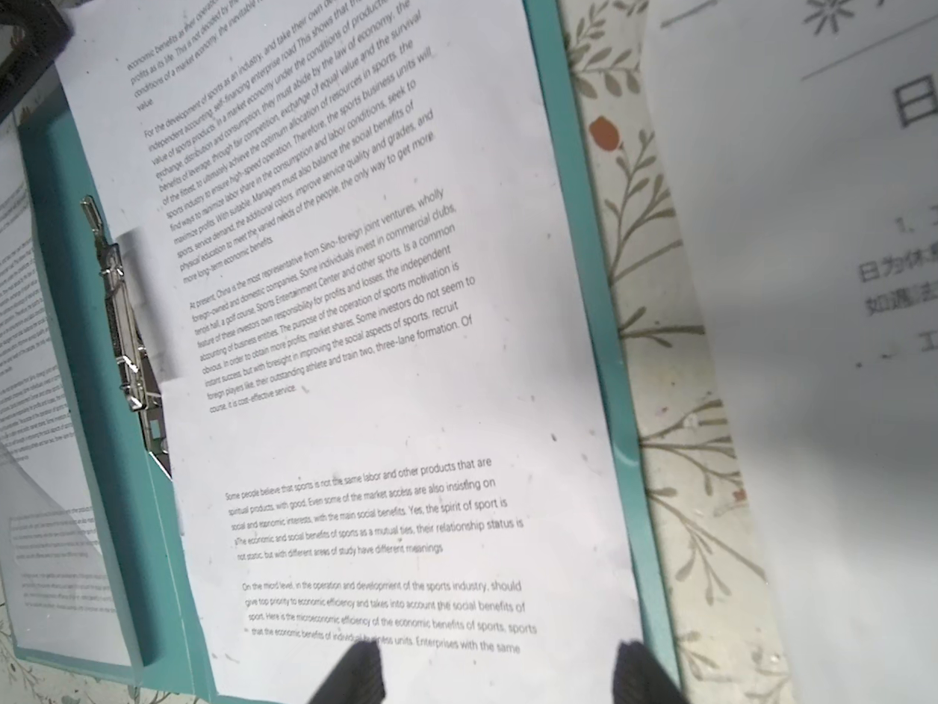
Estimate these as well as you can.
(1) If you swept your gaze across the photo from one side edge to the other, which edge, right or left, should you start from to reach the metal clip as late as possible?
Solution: right
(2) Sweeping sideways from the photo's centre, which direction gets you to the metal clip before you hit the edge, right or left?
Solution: left
